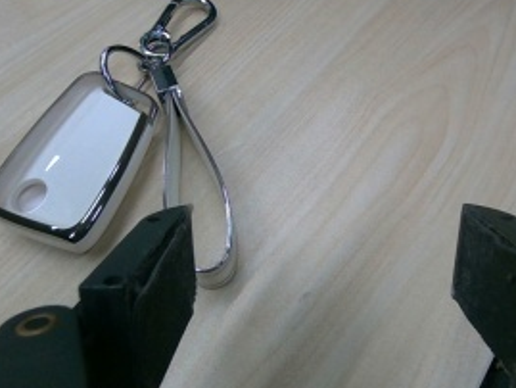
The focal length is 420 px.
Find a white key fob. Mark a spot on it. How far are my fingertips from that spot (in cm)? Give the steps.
Where the fingertips would meet: pixel (329, 229), depth: about 11.4 cm
White key fob: pixel (64, 177), depth: about 14.3 cm
Ahead = object depth - fingertip depth = 14.3 - 11.4 = 2.9 cm
Right of the fingertips: about -8.9 cm
Down from the fingertips: about -1.6 cm
Distance = sqrt(ahead^2 + right^2 + down^2) = sqrt(2.9^2 + (-8.9)^2 + (-1.6)^2) = 9.5 cm
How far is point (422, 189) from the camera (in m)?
0.155
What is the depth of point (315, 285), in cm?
13.8
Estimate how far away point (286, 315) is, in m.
0.134
